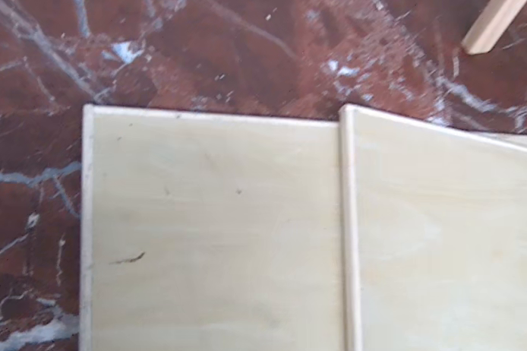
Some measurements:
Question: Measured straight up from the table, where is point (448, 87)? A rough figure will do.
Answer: Its height is 0 in.

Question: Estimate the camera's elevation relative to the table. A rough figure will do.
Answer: It's 8 in up.

